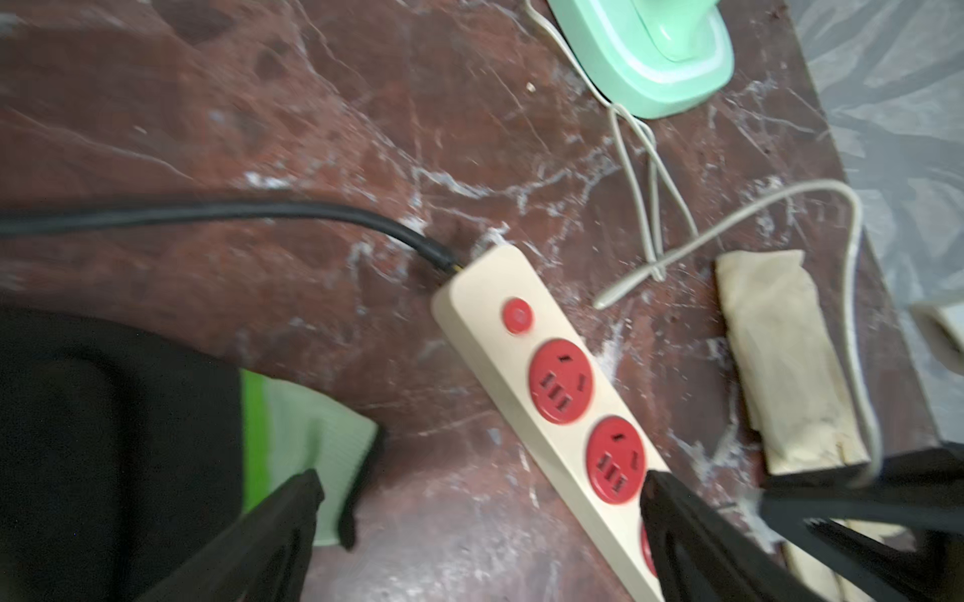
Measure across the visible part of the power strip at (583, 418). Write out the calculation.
Actual span ≈ 5.1 cm
Edge pixels: (532, 455), (617, 395)
Apparent span = sqrt((617 - 532)^2 + (455 - 395)^2) = 104 px
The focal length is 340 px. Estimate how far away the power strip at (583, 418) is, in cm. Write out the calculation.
Depth = focal length * actual span / apparent span = 340 * 5.1 / 104 = 16.7 cm
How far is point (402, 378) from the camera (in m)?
0.158
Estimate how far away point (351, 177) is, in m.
0.169
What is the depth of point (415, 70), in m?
0.198
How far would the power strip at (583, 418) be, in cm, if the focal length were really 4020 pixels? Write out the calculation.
Depth = focal length * actual span / apparent span = 4020 * 5.1 / 104 = 197.1 cm
